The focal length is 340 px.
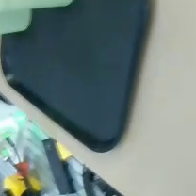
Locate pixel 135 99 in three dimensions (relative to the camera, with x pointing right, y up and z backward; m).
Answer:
(0.047, -0.002, -0.429)

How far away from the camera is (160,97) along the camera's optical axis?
1.313 feet

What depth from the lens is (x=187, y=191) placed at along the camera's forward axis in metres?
0.392

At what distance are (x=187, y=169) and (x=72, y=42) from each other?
241 millimetres

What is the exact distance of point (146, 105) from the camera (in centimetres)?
41.9

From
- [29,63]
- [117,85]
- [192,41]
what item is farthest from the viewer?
[29,63]

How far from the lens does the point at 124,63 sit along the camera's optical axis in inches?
16.61

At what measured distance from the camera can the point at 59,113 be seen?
0.550 meters

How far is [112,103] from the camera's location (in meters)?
0.451

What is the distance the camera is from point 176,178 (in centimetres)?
40.2

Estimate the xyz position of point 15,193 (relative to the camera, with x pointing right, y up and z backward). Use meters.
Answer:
(-0.238, -0.260, -0.918)

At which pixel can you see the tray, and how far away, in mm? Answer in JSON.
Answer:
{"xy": [84, 51], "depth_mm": 477}

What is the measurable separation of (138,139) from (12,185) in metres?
0.599

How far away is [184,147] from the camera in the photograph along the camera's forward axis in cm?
38.6

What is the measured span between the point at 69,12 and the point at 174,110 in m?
0.217

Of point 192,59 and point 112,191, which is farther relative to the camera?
point 112,191

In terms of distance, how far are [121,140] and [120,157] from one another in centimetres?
2.6
